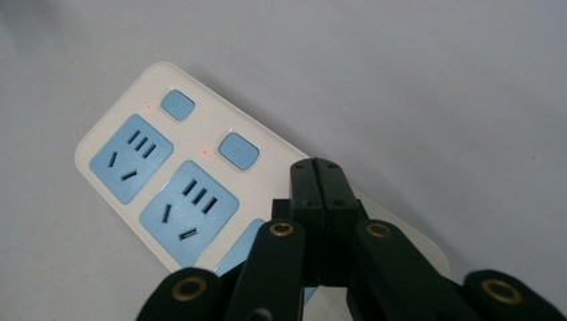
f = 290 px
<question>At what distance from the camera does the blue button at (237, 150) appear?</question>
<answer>12.5 centimetres</answer>
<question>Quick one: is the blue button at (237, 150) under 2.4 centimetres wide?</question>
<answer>yes</answer>
